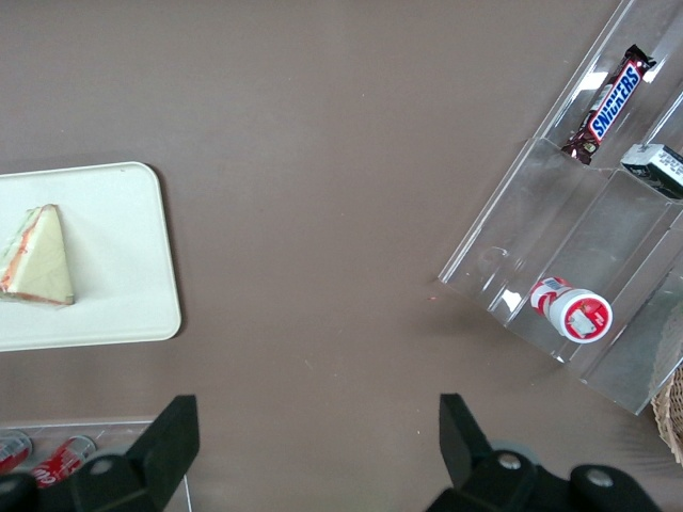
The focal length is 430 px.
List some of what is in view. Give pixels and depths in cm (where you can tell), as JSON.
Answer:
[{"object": "tray", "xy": [117, 268], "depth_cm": 62.1}, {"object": "sandwich", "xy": [37, 259]}]

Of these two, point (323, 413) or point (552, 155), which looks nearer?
point (552, 155)

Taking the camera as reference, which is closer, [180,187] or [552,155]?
[552,155]

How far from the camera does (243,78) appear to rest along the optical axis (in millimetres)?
567

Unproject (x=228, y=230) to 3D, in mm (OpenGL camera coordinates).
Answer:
(-170, 31, -604)

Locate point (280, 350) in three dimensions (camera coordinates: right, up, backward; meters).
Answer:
(-0.102, -0.146, -0.632)

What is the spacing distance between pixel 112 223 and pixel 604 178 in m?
0.673

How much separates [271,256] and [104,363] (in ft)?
1.033

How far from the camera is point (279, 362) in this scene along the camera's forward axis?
63.6cm

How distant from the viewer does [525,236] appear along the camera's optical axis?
0.579 metres

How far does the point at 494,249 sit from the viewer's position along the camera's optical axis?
586 mm

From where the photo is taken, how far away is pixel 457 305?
0.605 metres

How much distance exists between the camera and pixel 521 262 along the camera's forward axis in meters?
0.585

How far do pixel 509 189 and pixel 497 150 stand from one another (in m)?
0.053

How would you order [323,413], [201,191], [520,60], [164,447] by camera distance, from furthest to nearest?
[323,413] > [201,191] > [520,60] > [164,447]

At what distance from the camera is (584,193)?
22.13 inches

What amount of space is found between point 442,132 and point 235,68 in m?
0.289

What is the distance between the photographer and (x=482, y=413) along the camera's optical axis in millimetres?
630
